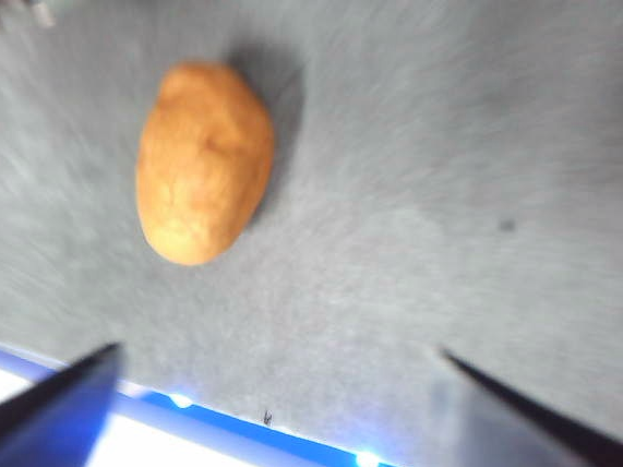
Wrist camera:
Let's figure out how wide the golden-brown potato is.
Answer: ~6.2 centimeters
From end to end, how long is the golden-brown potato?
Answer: ~9.3 centimeters
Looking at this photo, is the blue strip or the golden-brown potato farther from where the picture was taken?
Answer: the blue strip
